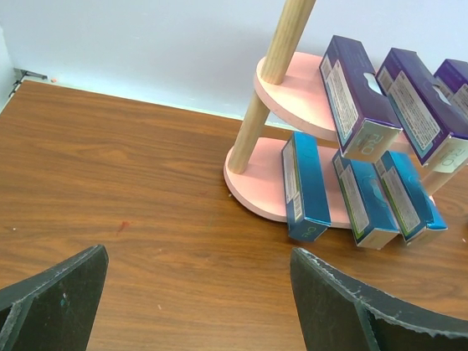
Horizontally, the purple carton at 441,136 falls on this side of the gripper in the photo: right
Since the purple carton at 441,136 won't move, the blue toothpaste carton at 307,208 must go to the right in the image to meet it.
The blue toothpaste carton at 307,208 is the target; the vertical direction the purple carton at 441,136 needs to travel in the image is down.
